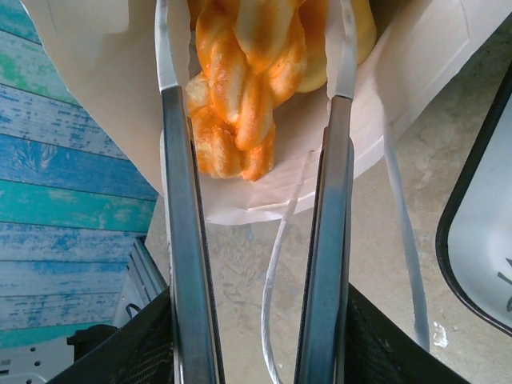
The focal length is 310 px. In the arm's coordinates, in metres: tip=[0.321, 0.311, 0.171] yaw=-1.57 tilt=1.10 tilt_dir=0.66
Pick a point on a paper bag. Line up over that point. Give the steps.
Paper bag: at (104, 62)
Spot straight below the gripper: (463, 290)
Error right in the image ≈ -0.088 m
Error up in the image ≈ 0.124 m
Image right, in the arm's axes = (cos(yaw), sin(yaw)) = (cos(-1.57), sin(-1.57)) = (0.001, -1.000)
Image up, in the arm's axes = (-sin(yaw), cos(yaw)) = (1.000, 0.001)
Move = error right · image right + error up · image up = -0.088 · (0.001, -1.000) + 0.124 · (1.000, 0.001) = (0.124, 0.088) m
New position = tip + move = (0.321, 0.311) + (0.124, 0.088) = (0.445, 0.399) m
Length of the move = √(0.124² + 0.088²) = 0.152 m
Lined up before moving (within 0.02 m)? 0.152 ≥ 0.02, so no
